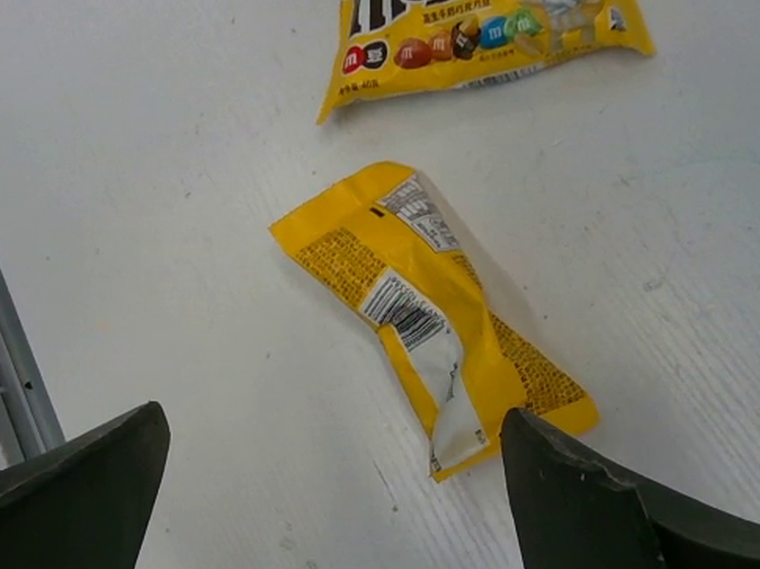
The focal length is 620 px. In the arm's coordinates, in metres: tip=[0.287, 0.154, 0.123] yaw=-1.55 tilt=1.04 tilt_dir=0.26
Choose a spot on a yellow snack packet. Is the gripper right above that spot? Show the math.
Yellow snack packet: pixel (419, 30)
Going straight down, the gripper lands at: (432, 421)
Offset right in the image ~ -0.001 m
Offset up in the image ~ 0.150 m
Image right, in the arm's axes = (cos(yaw), sin(yaw)) = (cos(-1.55), sin(-1.55)) = (0.021, -1.000)
Image up, in the arm's axes = (-sin(yaw), cos(yaw)) = (1.000, 0.021)
Move = offset right * image right + offset up * image up = -0.001 * (0.021, -1.000) + 0.150 * (1.000, 0.021) = (0.150, 0.004) m
Goal = tip + move = (0.287, 0.154) + (0.150, 0.004) = (0.437, 0.158) m
Distance to move = sqrt(0.150**2 + 0.004**2) = 0.150 m
Lined up (within 0.02 m)? 0.150 >= 0.02, so no
